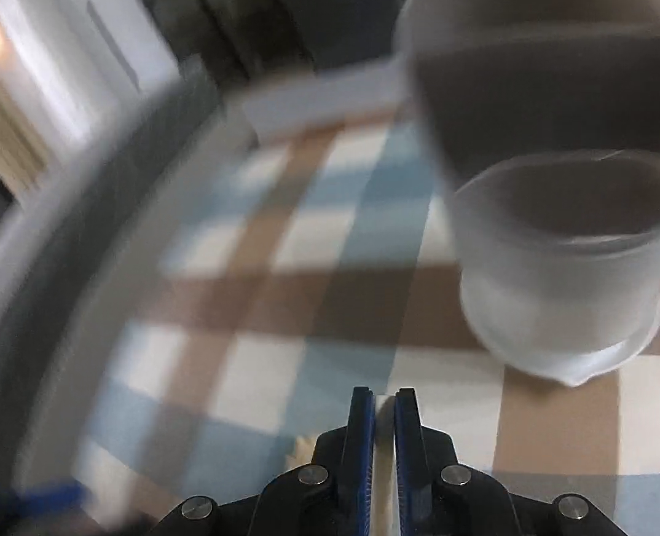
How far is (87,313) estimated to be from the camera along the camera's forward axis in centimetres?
66.7

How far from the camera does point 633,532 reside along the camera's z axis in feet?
0.31

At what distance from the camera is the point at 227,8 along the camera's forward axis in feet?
5.15

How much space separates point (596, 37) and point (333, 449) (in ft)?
0.51

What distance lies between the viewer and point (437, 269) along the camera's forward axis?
241mm

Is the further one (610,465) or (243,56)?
(243,56)

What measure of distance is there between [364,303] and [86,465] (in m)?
0.30

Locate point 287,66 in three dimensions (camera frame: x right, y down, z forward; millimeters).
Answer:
(-253, -1065, 1808)

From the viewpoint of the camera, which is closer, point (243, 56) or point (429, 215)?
point (429, 215)

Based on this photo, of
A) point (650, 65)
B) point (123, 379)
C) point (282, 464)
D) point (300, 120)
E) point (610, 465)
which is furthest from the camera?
point (300, 120)

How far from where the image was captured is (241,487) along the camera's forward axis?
0.648 ft

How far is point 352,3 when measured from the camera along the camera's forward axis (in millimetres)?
1362

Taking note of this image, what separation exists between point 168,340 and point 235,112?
3.093ft

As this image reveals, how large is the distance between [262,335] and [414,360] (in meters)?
0.12

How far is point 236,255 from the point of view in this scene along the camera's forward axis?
348mm

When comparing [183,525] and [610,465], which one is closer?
[183,525]

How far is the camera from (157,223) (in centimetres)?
84.3

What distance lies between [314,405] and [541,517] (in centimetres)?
16.8

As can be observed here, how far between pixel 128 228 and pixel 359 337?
29.50 inches

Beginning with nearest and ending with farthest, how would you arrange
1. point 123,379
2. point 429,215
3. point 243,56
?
point 429,215, point 123,379, point 243,56

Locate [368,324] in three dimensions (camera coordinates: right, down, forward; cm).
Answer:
(2.4, 3.6, 23.5)

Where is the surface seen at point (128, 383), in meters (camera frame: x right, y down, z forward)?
(-0.191, 0.101, 0.305)

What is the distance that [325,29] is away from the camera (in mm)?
1486
